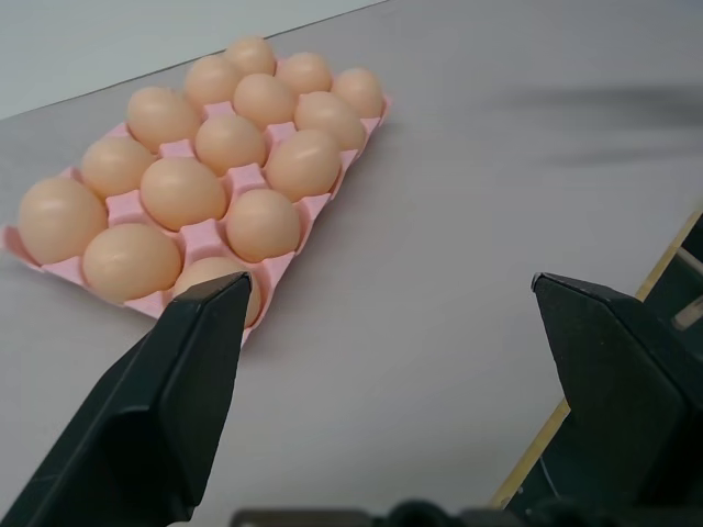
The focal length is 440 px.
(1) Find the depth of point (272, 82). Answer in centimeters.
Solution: about 27.2 centimetres
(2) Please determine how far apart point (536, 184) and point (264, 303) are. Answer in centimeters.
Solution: about 22.3 centimetres
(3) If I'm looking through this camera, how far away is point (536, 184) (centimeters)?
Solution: about 31.7 centimetres
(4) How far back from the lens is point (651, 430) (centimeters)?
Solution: about 6.4 centimetres
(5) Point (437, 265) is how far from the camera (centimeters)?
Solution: about 26.0 centimetres
